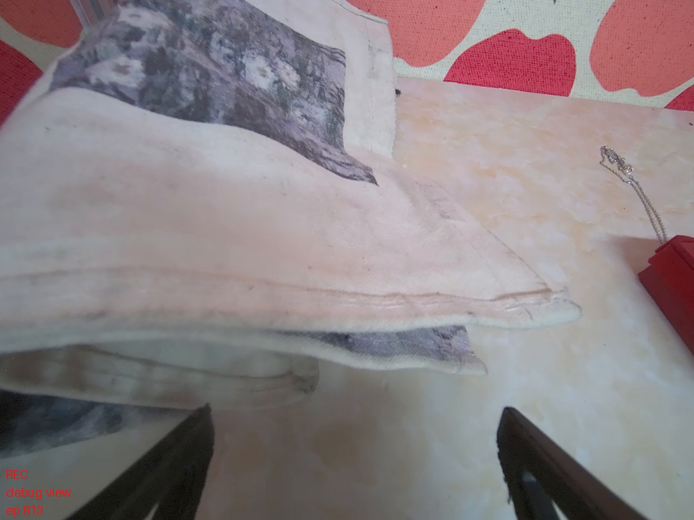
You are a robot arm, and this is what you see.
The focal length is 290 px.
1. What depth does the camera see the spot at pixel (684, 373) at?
17.0 centimeters
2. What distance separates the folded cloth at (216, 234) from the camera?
8.9 centimeters
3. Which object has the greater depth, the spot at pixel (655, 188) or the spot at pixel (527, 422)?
the spot at pixel (655, 188)
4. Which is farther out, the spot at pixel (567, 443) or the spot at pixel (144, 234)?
the spot at pixel (567, 443)
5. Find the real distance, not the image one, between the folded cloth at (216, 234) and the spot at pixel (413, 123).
26.3 centimeters
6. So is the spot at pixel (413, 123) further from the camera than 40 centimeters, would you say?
no
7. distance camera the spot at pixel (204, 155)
11.7 centimeters
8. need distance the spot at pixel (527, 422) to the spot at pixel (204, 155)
14.1 centimeters
